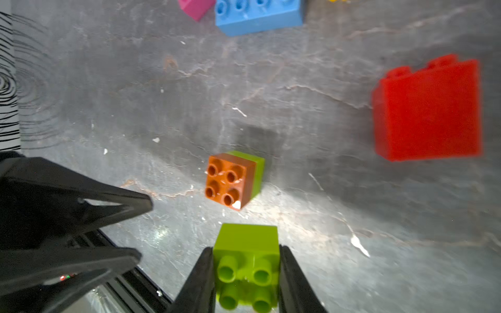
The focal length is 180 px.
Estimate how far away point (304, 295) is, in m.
0.06
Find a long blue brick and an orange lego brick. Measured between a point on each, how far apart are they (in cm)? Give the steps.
Long blue brick: pixel (242, 16), depth ≈ 12.7 cm
Orange lego brick: pixel (230, 170), depth ≈ 12.0 cm
Gap across the image ≈ 10.4 cm
Depth gap = 12.7 - 12.0 = 0.7 cm
Distance = sqrt(gap across the image^2 + depth gap^2) = sqrt(10.4^2 + 0.7^2) = 10.4 cm
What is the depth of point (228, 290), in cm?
8.2
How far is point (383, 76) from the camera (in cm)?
11.1
